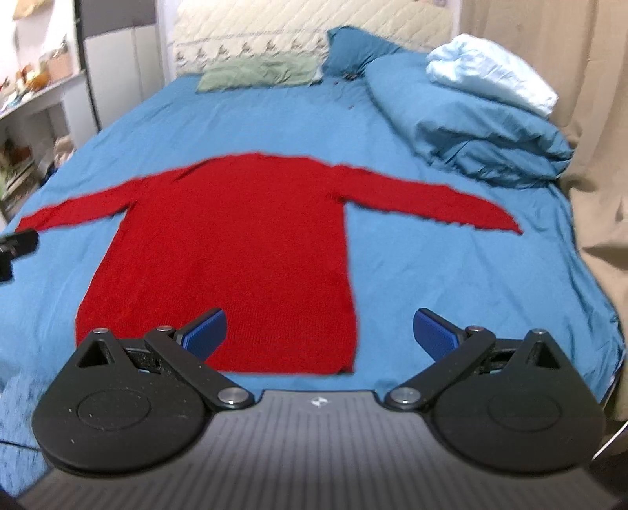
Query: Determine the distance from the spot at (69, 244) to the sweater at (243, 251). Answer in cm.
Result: 41.7 centimetres
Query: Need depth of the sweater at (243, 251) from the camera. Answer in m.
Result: 0.447 metres
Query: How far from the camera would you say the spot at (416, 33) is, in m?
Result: 1.400 metres
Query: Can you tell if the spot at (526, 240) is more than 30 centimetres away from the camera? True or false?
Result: true
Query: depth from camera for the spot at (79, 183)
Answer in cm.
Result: 64.6 centimetres
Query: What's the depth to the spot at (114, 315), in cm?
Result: 34.3 centimetres
